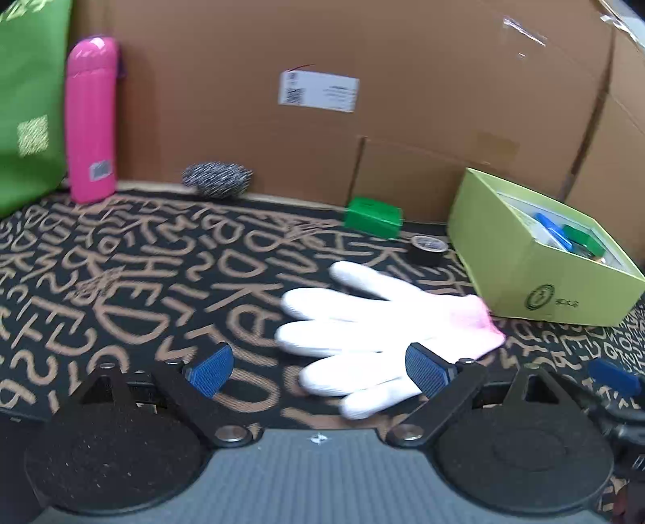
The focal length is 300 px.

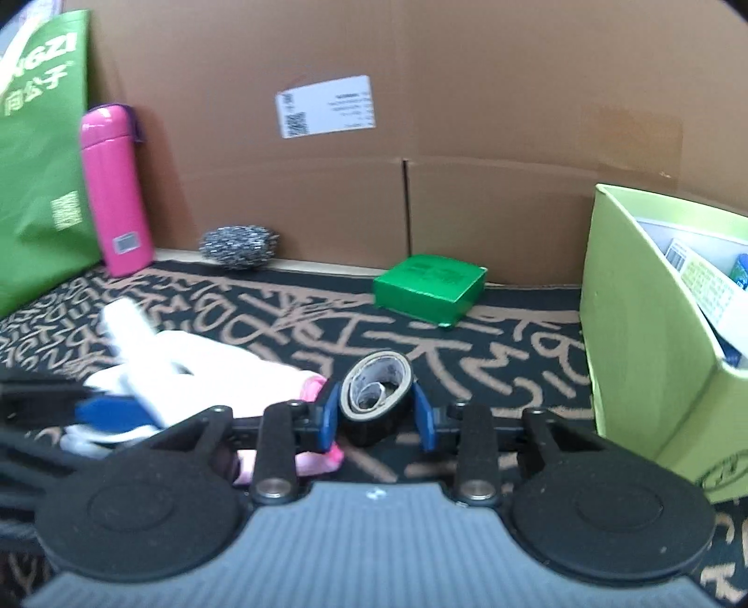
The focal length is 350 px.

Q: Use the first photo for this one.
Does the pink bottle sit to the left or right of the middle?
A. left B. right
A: A
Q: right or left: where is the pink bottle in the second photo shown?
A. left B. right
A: A
